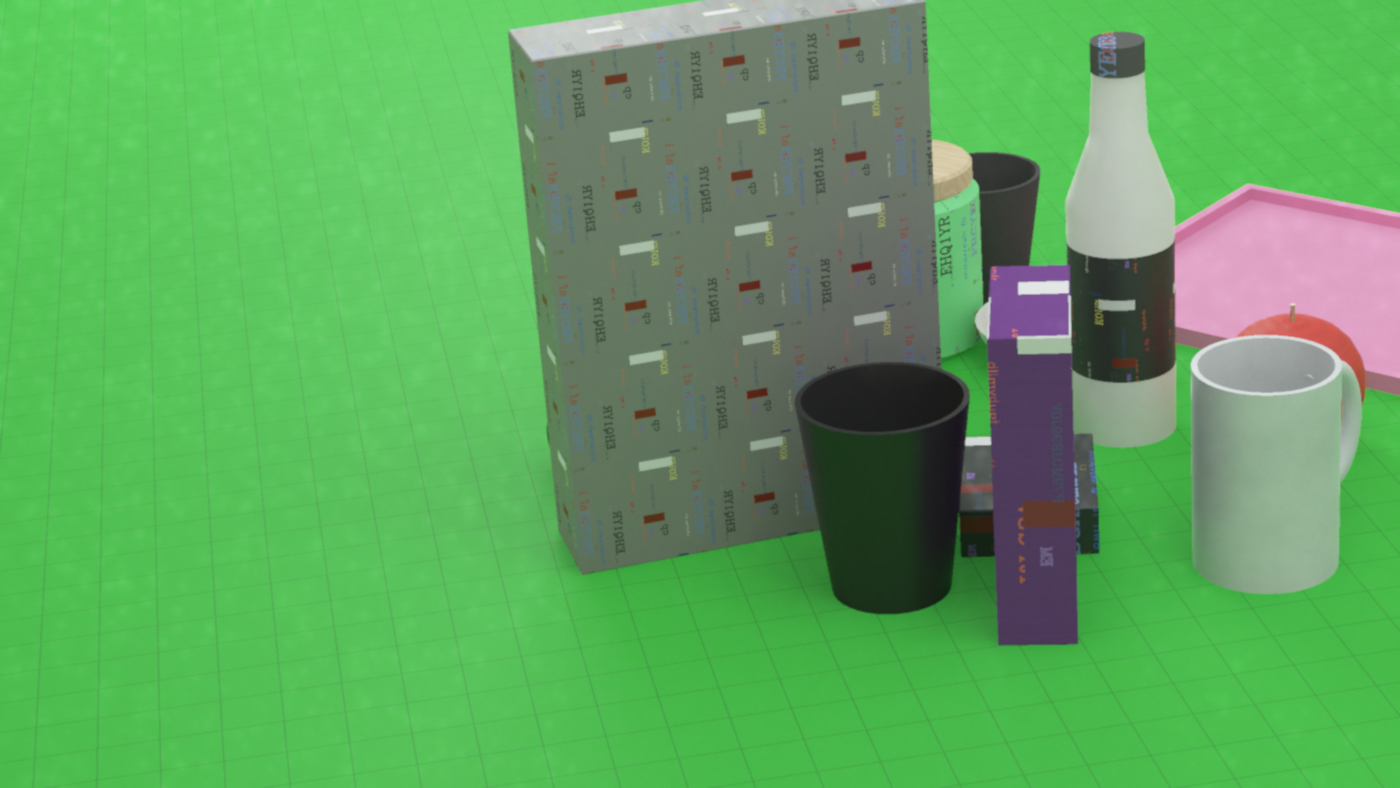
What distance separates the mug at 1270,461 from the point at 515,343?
The distance separating the mug at 1270,461 and the point at 515,343 is roughly 57 cm.
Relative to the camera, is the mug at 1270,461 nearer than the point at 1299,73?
yes
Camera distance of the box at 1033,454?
The camera sees the box at 1033,454 at a depth of 148 cm.
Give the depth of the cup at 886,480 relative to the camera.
From the viewpoint of this photo, the cup at 886,480 is 153 cm away.
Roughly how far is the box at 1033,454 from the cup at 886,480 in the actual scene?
The segment joining the box at 1033,454 and the cup at 886,480 has a length of 8 cm.
